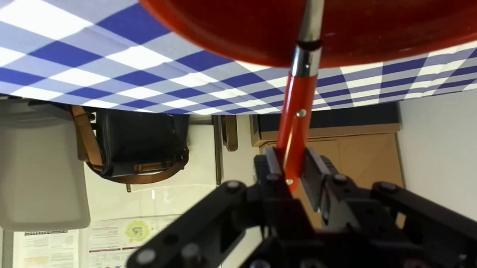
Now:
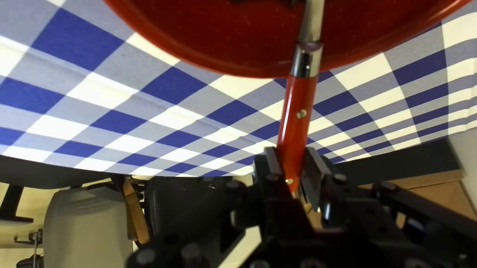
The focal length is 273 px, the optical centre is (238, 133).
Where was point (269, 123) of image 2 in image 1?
[244, 73]
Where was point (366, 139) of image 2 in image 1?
[332, 95]
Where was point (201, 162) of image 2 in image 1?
[162, 101]
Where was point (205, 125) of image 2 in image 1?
[172, 69]
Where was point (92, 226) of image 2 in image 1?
[36, 142]
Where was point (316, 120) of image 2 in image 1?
hidden
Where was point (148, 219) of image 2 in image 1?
[100, 142]
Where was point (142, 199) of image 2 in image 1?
[93, 120]
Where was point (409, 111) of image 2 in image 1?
[381, 77]
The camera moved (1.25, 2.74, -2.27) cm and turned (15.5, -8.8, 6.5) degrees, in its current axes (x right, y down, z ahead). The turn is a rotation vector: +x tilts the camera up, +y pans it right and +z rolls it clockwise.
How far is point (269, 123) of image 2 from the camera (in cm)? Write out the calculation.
Match in image 1: (244, 73)
Lens distortion: small
With the camera's turn undone = (244, 73) rotated by (-15.5, 8.8, -6.5) degrees = (283, 145)
Disparity in y = 145 - 123 = 22 px
Pixels from centre = 145 - 133 = 12 px
Depth = (focal length × move down - pixels from centre × move ahead) / disparity = (273 × 2.74 - 12 × (-2.27)) / 22 = (748.02 - (-27.24)) / 22 = 775.26 / 22 = 35.2 cm
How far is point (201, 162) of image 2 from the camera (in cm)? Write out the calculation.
Match in image 1: (162, 101)
Lens distortion: small
With the camera's turn undone = (162, 101) rotated by (-15.5, 8.8, -6.5) degrees = (206, 181)
Disparity in y = 181 - 162 = 19 px
Pixels from centre = 181 - 133 = 48 px
Depth = (focal length × move down - pixels from centre × move ahead) / disparity = (273 × 2.74 - 48 × (-2.27)) / 19 = (748.02 - (-108.96)) / 19 = 856.98 / 19 = 45.1 cm
